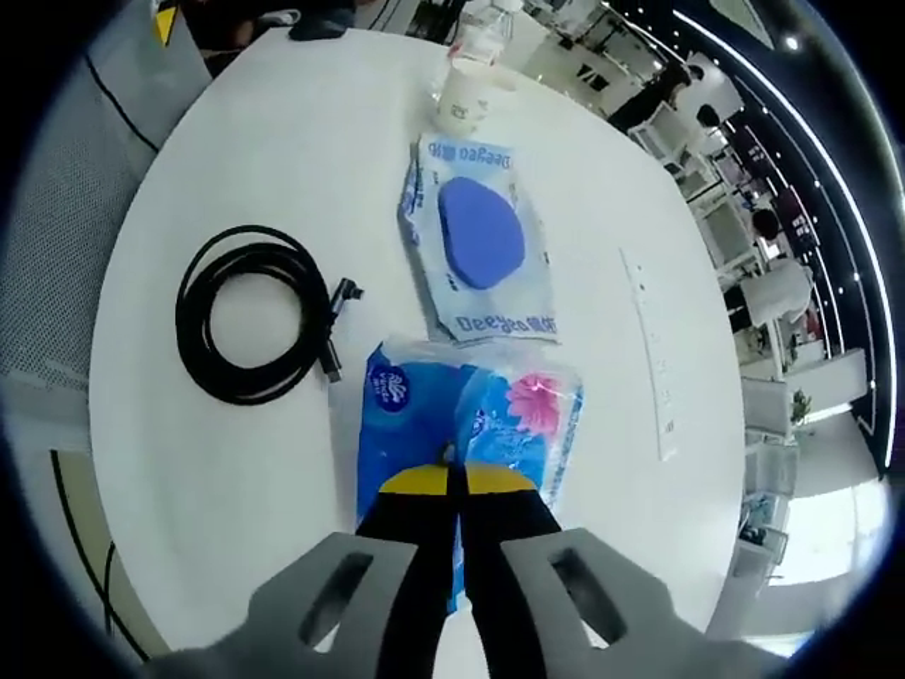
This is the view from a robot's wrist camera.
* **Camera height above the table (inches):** 7.6
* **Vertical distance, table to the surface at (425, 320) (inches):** 0.0
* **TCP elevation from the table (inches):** 2.8
